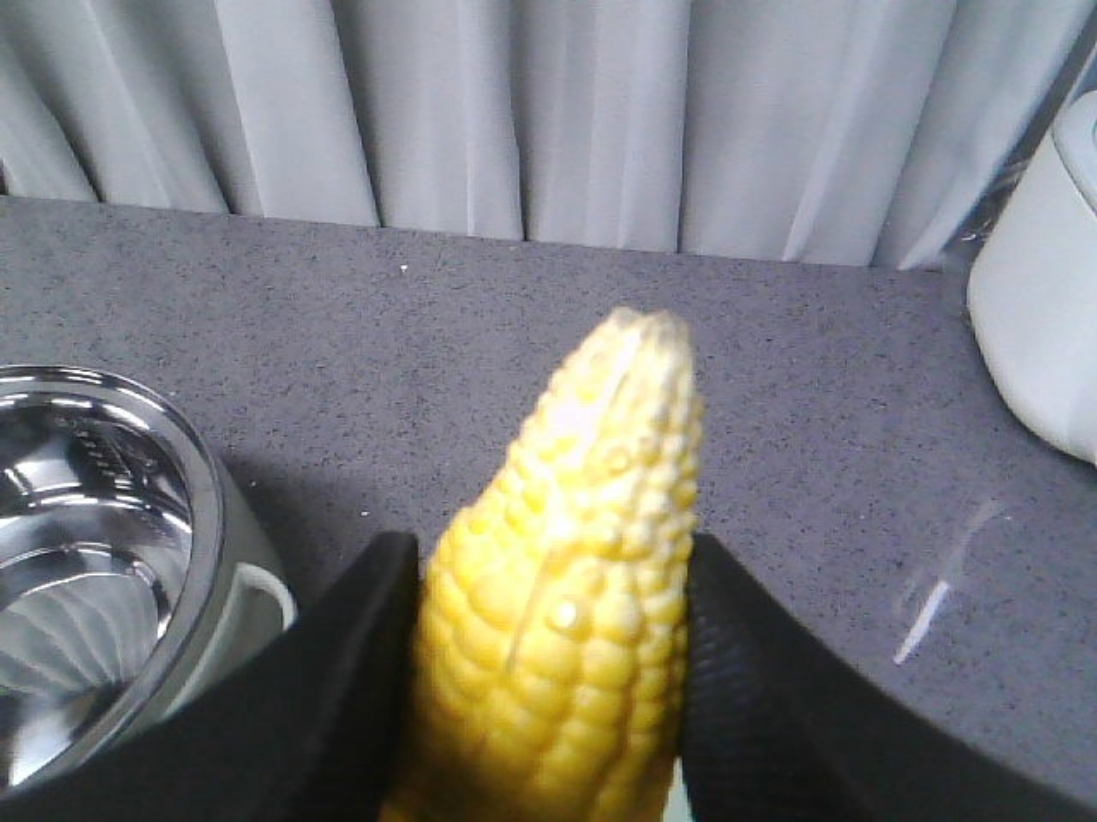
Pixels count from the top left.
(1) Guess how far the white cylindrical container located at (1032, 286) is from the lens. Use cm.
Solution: ~53.6 centimetres
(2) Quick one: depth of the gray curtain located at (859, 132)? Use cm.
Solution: ~60.2 centimetres
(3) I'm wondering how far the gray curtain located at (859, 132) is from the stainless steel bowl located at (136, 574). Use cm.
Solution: ~54.1 centimetres
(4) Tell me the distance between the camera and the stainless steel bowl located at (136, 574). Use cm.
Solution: ~46.8 centimetres
